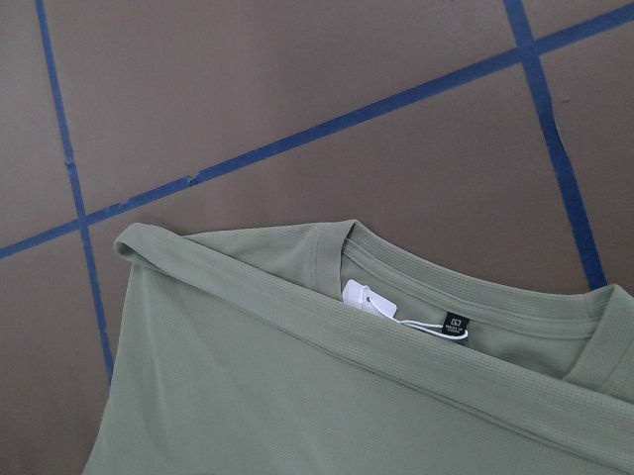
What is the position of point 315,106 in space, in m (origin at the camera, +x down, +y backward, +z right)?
(-0.096, -0.338, -0.002)

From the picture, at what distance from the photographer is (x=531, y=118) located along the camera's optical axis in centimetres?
28.7

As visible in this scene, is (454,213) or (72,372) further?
(72,372)

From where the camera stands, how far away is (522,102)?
0.289 metres

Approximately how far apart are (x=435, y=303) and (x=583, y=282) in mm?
89

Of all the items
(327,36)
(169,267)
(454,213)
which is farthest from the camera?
(169,267)

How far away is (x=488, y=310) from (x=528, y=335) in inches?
1.08

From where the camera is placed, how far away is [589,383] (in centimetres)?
27.2

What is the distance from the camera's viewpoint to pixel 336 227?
13.00 inches

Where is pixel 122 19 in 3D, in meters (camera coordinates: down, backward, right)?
(-0.194, -0.409, -0.175)

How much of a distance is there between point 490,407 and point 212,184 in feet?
0.845

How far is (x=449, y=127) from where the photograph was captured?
11.99 inches

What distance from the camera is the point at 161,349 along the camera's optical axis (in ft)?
1.257

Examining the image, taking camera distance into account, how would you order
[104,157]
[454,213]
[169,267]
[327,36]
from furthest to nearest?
1. [104,157]
2. [169,267]
3. [327,36]
4. [454,213]

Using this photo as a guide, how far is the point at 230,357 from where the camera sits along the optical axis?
35.8 centimetres

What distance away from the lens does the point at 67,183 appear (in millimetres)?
427

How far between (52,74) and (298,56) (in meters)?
0.261

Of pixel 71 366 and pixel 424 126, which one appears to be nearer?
pixel 424 126

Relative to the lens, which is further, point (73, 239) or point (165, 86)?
point (73, 239)

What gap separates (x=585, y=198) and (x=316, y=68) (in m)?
0.201

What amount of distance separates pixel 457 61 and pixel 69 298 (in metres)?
0.386

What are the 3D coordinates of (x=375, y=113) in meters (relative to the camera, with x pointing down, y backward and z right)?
(-0.087, -0.322, 0.041)

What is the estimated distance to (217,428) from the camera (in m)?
0.362
